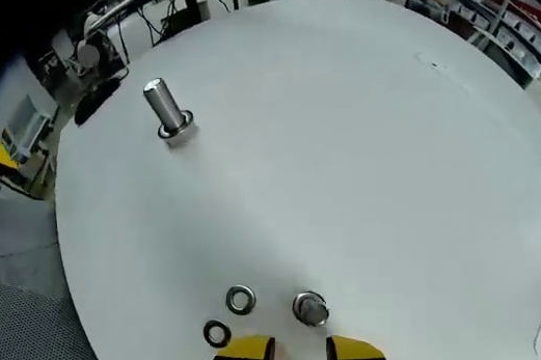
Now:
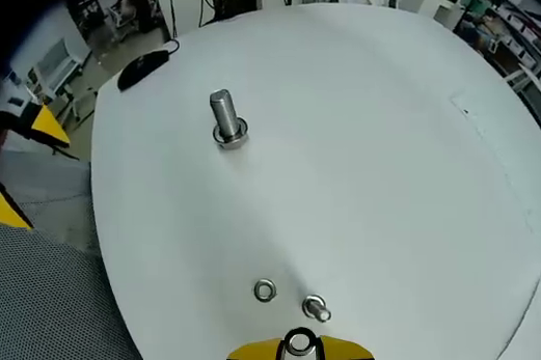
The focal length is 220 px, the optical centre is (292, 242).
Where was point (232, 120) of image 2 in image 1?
[172, 110]
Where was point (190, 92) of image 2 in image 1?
[140, 106]
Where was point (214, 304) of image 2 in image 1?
[184, 328]
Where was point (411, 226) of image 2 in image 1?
[411, 183]
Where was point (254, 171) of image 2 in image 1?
[208, 161]
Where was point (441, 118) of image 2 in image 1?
[410, 73]
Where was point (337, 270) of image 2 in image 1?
[331, 254]
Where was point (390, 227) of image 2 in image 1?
[386, 188]
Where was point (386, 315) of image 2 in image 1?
[409, 300]
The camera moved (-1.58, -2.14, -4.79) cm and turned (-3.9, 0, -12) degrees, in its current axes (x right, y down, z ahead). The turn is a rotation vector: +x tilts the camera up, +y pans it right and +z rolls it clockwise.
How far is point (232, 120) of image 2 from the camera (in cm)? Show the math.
In image 1: (172, 110)
Lens distortion: too large to triangulate
Depth by eye ≈ 17.8 cm
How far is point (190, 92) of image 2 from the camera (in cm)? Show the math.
In image 1: (140, 106)
Lens distortion: too large to triangulate
Depth by eye ≈ 23.0 cm
